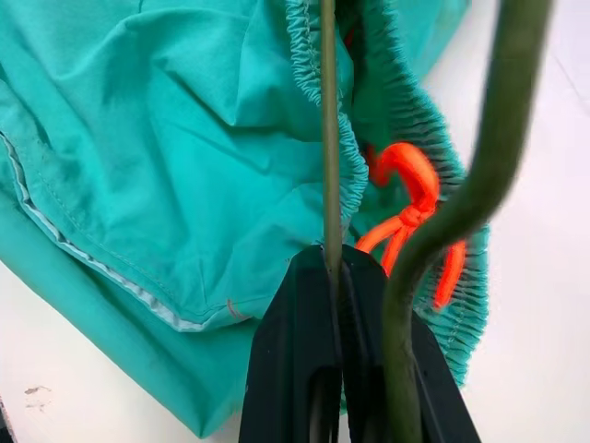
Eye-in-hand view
From the camera's viewpoint, is the point at column 373, row 305 closer in than the orange drawstring at column 424, row 177? Return a boolean. true
I need the actual distance from the orange drawstring at column 424, row 177 to the point at column 373, row 305, not the on-screen one. 55 mm
Under 40 mm from the camera, the point at column 366, row 275? Return a boolean. false
How far away from the viewer does the point at column 140, row 246 sit? 126 mm
